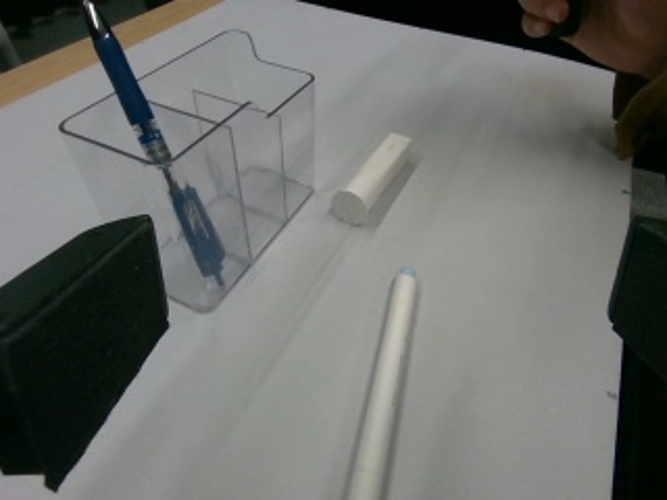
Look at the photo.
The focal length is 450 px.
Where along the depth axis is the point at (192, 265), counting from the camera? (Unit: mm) 228 mm
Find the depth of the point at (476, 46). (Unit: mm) 508 mm
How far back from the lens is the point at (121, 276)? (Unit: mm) 69 mm
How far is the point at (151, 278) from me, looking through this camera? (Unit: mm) 77 mm
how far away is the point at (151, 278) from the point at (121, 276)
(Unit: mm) 8 mm
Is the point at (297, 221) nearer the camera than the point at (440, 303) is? no
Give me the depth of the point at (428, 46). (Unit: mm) 506 mm
